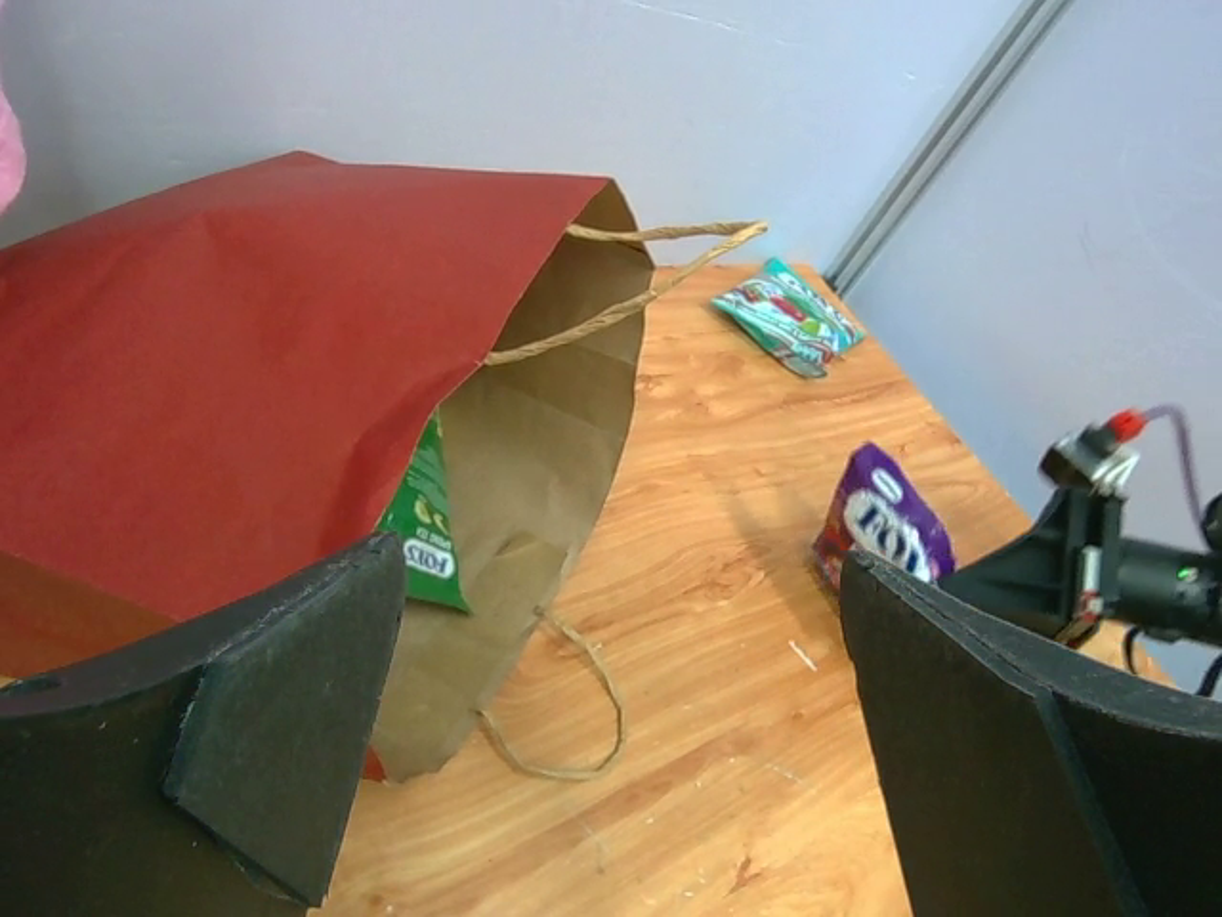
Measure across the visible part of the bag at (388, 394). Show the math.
Real size ≈ 30.0 cm
Endpoints: (82, 221), (597, 513)
Apparent size = sqrt((597 - 82)^2 + (513 - 221)^2) = 592 px
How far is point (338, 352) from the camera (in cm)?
25.8
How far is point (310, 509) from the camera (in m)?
0.229
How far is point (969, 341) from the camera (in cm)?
83.4
